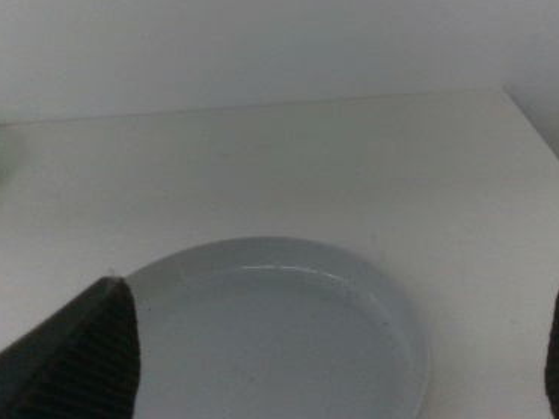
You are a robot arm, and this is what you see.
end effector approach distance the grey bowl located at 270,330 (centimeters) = 21.2
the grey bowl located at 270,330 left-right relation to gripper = left
